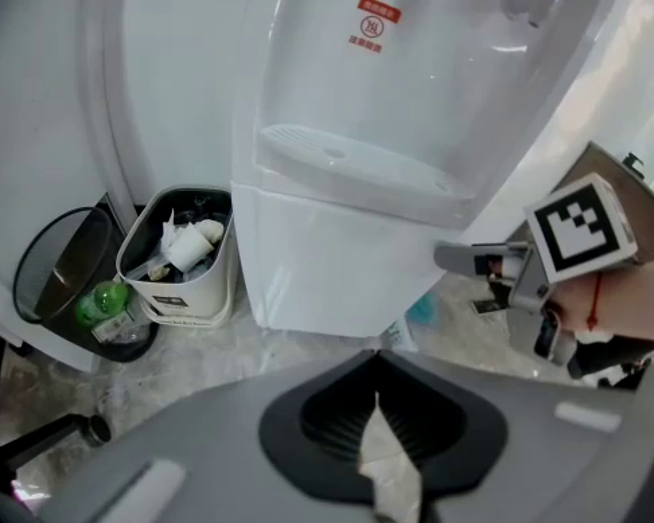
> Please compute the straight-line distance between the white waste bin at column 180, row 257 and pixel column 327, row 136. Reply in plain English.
My estimate is 33.9 centimeters.
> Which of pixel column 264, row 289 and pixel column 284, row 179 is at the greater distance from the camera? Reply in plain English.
Pixel column 264, row 289 is the farther one.
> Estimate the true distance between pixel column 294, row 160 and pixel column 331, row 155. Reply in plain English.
roughly 3.1 centimeters
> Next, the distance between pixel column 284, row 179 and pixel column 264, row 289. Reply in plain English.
Straight line: 19.6 centimeters.
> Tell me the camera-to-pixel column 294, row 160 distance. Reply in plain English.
Around 15.6 centimeters.
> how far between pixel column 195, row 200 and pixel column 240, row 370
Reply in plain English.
They're about 39.3 centimeters apart.
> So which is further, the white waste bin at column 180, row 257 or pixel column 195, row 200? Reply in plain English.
It's pixel column 195, row 200.
